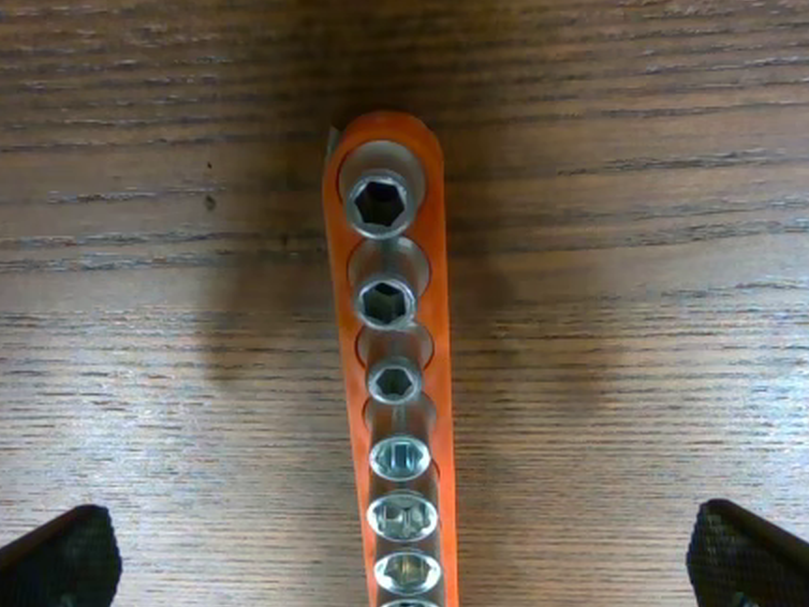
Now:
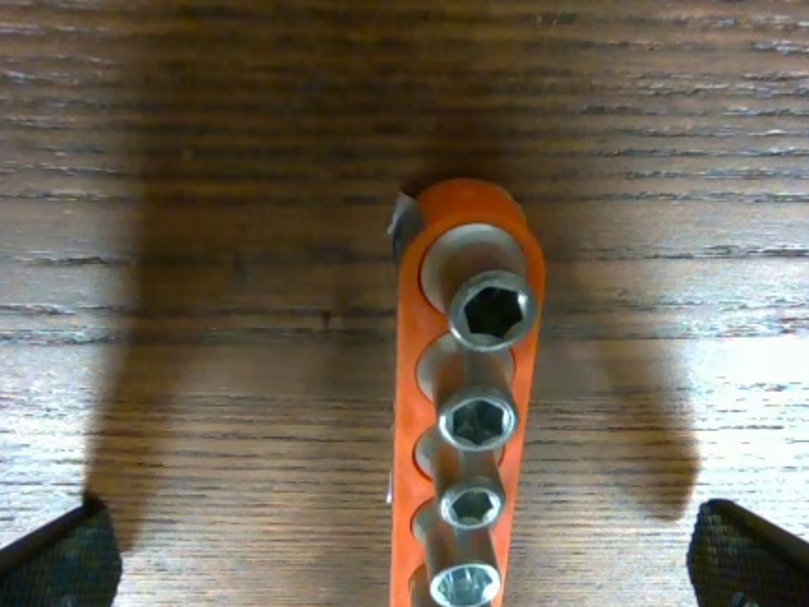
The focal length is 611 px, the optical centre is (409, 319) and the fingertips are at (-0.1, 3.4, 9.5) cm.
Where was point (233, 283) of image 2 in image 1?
[205, 213]
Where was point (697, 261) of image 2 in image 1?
[600, 175]
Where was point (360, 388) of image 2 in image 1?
[319, 302]
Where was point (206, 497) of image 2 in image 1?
[203, 405]
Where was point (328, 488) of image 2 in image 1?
[304, 395]
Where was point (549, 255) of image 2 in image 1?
[462, 173]
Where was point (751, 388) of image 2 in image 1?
[673, 295]
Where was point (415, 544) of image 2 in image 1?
[367, 432]
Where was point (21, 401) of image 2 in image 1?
[51, 321]
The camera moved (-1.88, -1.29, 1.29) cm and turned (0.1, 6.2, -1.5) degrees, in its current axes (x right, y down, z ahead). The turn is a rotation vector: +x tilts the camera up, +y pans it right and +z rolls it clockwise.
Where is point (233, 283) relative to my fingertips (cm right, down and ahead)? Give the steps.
In image 1: (205, 213)
Lens distortion: small
Without the rotation = (205, 213) rotated by (-0.1, -6.2, 1.5) degrees = (132, 203)
Parallax in x = 132 − 233 = -101 px
Pixels from centre = 132 − 409 = -277 px
Depth = (focal length × move right − pixels from centre × move ahead) / parallax = (611 × (-1.88) − (-277) × 1.29) / (-101) = (-1148.68 − (-357.33)) / (-101) = -791.35 / (-101) = 7.8 cm
Right of the camera = (x − centre x) × depth / focal length = (233 − 409) × 7.8 / 611 = -2.2 cm
Down from the camera = (y − centre y) × depth / focal length = (283 − 319) × 7.8 / 611 = -0.5 cm
Offset = (right, down, depth) − fingertips = (-2.2, -0.5, 7.8) − (-0.1, 3.4, 9.5) = (-2.1, -3.9, -1.7) cm
Would the fingertips close on that exact spot? no
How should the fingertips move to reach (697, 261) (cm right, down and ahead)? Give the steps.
In image 1: (600, 175)
Lens distortion: small
Without the rotation = (600, 175) rotated by (-0.1, -6.2, 1.5) degrees = (533, 184)
Parallax in x = 533 − 697 = -164 px
Pixels from centre = 533 − 409 = 124 px
Depth = (focal length × move right − pixels from centre × move ahead) / parallax = (611 × (-1.88) − 124 × 1.29) / (-164) = (-1148.68 − 159.96) / (-164) = -1308.64 / (-164) = 8.0 cm
Right of the camera = (x − centre x) × depth / focal length = (697 − 409) × 8.0 / 611 = 3.8 cm
Down from the camera = (y − centre y) × depth / focal length = (261 − 319) × 8.0 / 611 = -0.8 cm
Offset = (right, down, depth) − fingertips = (3.8, -0.8, 8.0) − (-0.1, 3.4, 9.5) = (3.9, -4.2, -1.5) cm
Would the fingertips close on that exact spot? no
